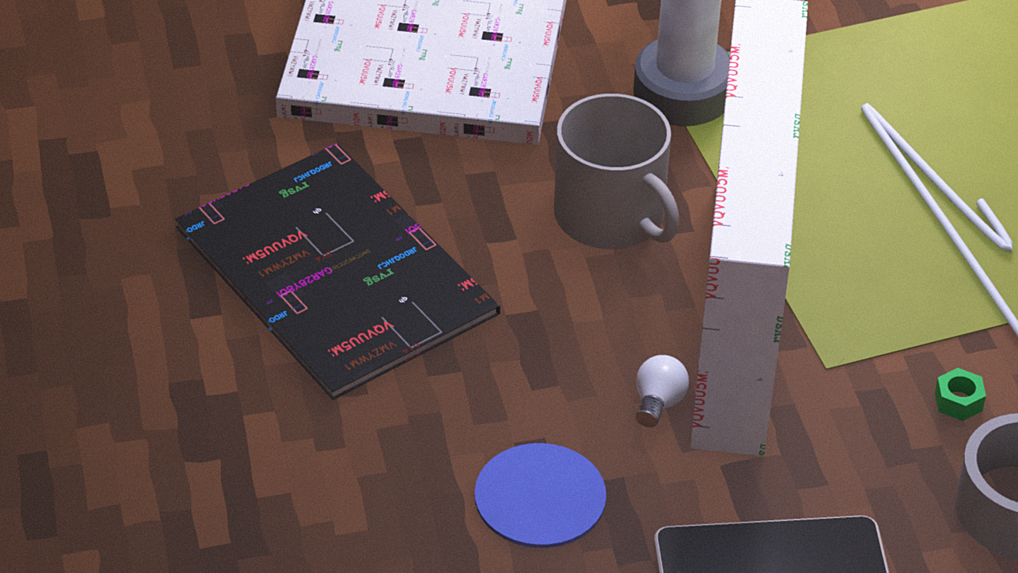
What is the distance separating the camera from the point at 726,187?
1774 mm

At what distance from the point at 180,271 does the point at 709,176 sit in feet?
1.38

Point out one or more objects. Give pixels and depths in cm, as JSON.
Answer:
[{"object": "coaster", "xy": [540, 495], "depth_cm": 182.7}, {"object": "mug", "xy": [614, 193], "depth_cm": 196.3}]

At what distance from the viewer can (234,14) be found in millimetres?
2192

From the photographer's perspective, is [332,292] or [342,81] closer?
[332,292]

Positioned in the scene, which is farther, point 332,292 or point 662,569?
point 332,292

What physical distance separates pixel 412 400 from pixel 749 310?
0.28 m

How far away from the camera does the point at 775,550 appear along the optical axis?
179.1 cm

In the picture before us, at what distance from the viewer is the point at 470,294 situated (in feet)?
6.41

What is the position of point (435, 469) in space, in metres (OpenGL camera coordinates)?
(-0.052, -0.129, -1.848)

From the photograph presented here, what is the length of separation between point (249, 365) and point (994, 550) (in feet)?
1.80

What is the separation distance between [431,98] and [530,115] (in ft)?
0.27

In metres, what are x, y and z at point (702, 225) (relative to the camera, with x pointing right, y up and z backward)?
(0.150, 0.047, -2.025)

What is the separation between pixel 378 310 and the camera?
6.373 feet

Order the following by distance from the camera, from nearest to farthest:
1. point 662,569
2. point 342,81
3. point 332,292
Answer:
point 662,569 < point 332,292 < point 342,81

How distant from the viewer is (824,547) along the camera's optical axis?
5.887 feet

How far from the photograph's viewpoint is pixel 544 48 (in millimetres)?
2135

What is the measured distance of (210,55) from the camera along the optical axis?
2155 mm
